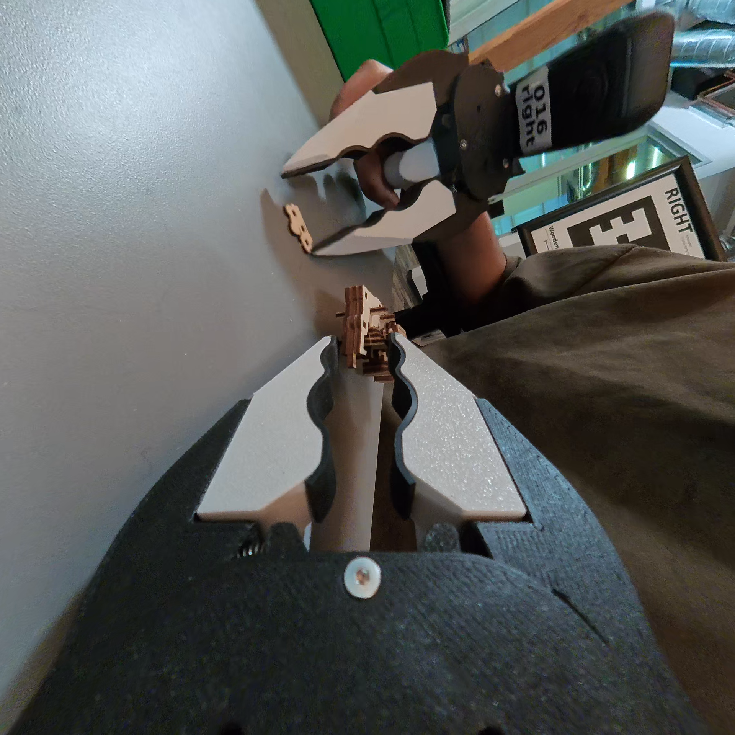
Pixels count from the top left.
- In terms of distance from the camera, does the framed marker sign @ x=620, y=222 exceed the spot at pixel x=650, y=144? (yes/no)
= no
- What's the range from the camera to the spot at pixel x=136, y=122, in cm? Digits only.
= 10.2
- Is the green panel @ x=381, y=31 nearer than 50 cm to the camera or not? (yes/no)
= yes
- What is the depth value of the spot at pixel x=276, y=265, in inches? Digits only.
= 6.1
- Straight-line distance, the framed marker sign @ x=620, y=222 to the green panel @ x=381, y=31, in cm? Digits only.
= 63.4
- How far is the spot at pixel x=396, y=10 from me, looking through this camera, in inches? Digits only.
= 10.6
